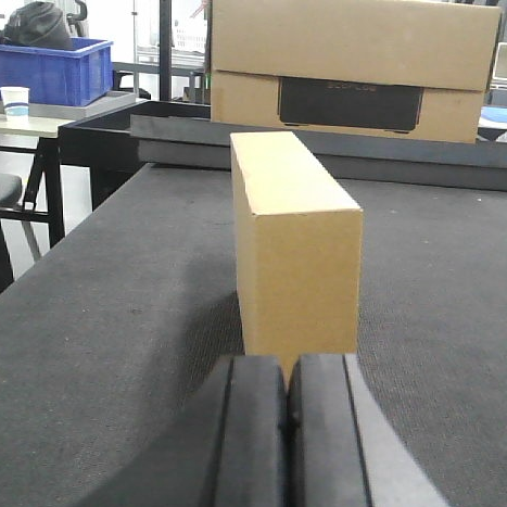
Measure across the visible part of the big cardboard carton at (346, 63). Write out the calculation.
Physical size ≈ 47.4 cm
Opposite edges: (212, 52), (490, 75)
Size in pixels = √((490 - 212)² + (75 - 52)²) = 279 px
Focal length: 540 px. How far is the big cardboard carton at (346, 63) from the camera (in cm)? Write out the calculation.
Depth = focal length × physical size / size in pixels = 540 × 47.4 / 279 = 91.7 cm
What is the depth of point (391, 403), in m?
0.38
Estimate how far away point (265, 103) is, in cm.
93.2
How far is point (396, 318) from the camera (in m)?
0.49
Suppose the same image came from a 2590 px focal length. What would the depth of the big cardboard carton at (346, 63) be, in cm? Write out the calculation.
Depth = focal length × physical size / size in pixels = 2590 × 47.4 / 279 = 440.0 cm
